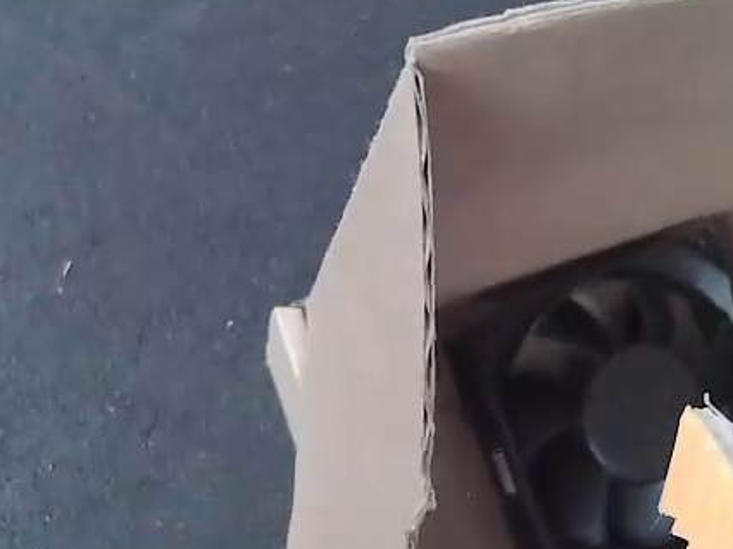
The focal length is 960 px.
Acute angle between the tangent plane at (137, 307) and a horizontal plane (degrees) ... 0
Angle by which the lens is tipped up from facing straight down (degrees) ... 16
